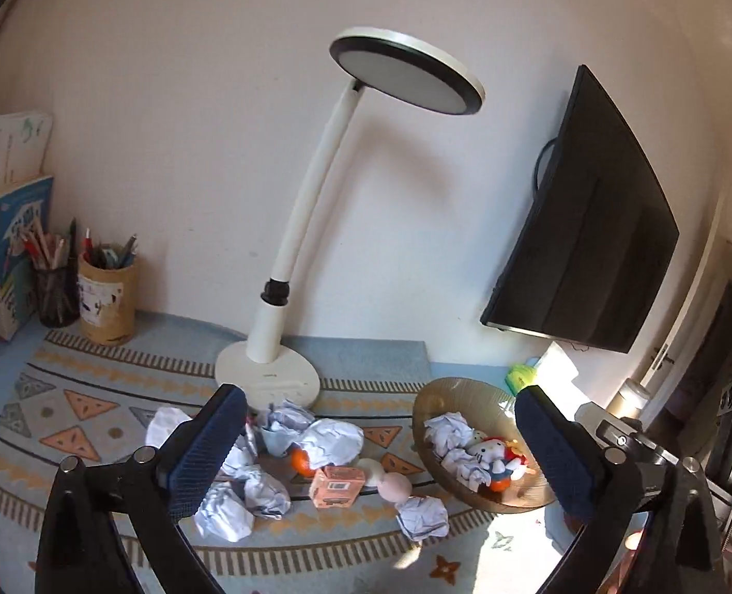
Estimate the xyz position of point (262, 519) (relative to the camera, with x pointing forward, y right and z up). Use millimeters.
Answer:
(244, -104, -218)

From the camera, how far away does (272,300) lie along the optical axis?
1.369ft

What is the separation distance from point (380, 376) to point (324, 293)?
18.1 cm

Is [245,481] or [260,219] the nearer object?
[245,481]

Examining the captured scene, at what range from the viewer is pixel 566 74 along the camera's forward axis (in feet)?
1.487

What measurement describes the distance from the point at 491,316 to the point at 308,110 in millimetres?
449

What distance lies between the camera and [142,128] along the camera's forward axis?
0.312 meters

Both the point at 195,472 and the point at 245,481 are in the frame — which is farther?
the point at 245,481

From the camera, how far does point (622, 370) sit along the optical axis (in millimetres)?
1210

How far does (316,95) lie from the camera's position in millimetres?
375

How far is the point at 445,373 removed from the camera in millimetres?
653

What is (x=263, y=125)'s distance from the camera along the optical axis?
373 mm

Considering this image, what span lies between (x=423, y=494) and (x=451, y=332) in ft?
1.243

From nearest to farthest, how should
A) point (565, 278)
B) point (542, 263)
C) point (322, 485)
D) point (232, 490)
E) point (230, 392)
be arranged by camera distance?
point (230, 392), point (232, 490), point (322, 485), point (542, 263), point (565, 278)

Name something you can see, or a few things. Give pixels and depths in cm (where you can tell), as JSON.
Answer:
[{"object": "patterned mat", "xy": [71, 414]}, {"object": "pen cup", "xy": [106, 299], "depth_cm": 31.4}, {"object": "white lamp", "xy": [267, 368], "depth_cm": 43.9}, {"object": "small orange box", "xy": [335, 487], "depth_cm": 27.1}]

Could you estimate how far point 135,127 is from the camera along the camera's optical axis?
1.005 ft

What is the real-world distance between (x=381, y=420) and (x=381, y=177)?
369 millimetres

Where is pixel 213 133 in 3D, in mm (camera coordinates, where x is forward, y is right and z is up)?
(354, -209, 221)
